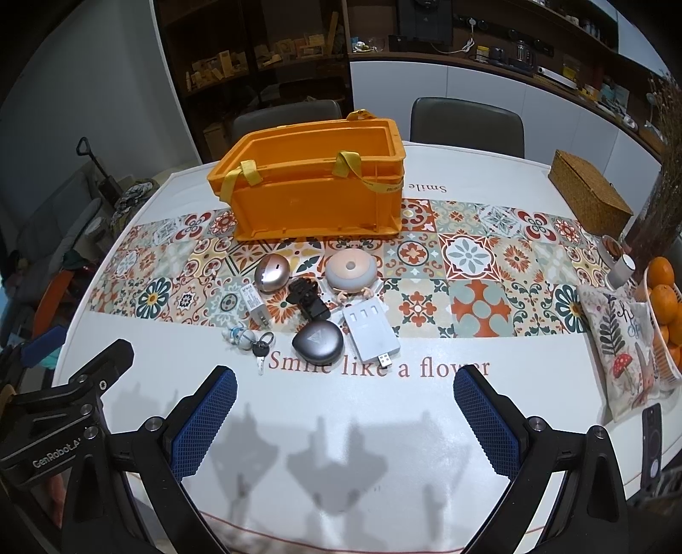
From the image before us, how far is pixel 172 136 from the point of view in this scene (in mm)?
1259

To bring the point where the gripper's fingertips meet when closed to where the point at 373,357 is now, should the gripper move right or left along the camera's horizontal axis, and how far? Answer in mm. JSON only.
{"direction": "right", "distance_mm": 31}

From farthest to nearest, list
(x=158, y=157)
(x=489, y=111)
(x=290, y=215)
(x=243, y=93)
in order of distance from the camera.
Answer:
(x=158, y=157) → (x=243, y=93) → (x=489, y=111) → (x=290, y=215)

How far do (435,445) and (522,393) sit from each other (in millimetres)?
129

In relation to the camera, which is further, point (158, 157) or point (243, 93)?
point (158, 157)

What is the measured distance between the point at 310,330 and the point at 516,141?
2.670 ft

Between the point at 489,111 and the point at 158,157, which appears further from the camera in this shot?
the point at 158,157

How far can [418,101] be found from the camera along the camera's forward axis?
1.883 feet

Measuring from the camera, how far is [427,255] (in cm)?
39.1

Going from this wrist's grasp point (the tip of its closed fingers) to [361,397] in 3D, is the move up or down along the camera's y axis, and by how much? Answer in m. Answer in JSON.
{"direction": "down", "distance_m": 0.081}

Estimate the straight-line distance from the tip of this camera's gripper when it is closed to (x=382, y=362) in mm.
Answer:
169

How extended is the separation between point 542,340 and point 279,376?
0.357 metres

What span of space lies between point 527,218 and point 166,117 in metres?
1.979

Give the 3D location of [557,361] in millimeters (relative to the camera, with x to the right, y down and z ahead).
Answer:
(294, 94, 267)

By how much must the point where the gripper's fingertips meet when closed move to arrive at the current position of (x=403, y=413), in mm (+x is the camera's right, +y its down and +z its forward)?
(63, 96, 136)

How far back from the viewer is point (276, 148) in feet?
1.484

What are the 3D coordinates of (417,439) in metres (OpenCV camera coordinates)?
(0.079, 0.158, 0.247)

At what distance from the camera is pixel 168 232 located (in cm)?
51.3

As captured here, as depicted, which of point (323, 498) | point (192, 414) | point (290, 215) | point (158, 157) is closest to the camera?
point (192, 414)

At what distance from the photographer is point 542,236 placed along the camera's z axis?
1.313 ft

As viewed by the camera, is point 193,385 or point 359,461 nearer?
point 359,461

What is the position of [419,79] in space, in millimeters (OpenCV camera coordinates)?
(296, -854, 756)

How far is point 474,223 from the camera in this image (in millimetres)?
427

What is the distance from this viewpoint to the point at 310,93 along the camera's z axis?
42.64 inches

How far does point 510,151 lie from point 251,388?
2.931ft

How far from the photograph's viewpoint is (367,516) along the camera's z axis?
20.1cm

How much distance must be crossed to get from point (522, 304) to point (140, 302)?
0.661 meters
